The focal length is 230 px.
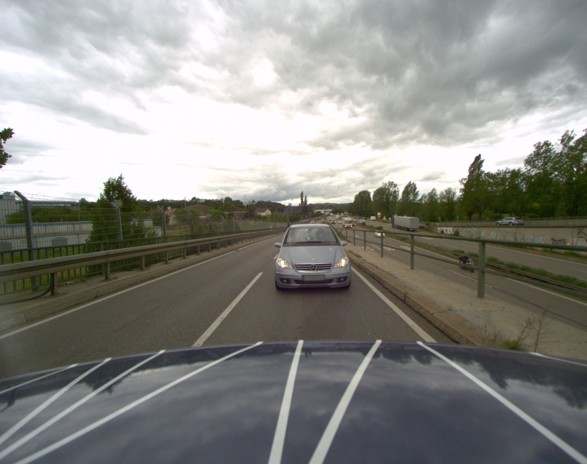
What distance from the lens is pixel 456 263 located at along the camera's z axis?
82.4 ft

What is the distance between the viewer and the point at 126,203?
11278 millimetres

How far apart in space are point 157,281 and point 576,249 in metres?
45.2

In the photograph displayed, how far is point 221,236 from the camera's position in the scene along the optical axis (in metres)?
16.7

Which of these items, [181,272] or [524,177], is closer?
[181,272]

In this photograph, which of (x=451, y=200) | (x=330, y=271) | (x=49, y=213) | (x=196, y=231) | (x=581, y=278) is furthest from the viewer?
(x=451, y=200)

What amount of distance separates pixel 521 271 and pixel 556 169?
125 ft

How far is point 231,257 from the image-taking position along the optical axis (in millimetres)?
12491

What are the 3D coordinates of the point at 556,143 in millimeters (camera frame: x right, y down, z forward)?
(50840, -17116, 42346)

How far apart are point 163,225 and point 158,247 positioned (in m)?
1.03

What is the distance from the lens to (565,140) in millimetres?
41344

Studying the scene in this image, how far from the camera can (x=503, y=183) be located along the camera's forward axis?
46.3m

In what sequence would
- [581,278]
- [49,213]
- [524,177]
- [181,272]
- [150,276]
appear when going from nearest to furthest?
1. [49,213]
2. [150,276]
3. [181,272]
4. [581,278]
5. [524,177]

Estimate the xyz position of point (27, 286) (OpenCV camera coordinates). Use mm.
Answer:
(-4991, 1013, 4543)

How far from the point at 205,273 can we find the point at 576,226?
43.3 metres

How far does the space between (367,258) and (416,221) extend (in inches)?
2412

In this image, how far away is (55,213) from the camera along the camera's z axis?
5948mm

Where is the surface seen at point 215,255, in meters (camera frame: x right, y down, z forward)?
(-4.21, 1.23, 12.72)

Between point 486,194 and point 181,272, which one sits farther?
point 486,194

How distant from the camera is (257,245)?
1947cm

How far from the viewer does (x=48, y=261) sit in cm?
565

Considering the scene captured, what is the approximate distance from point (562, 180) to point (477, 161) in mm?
20205
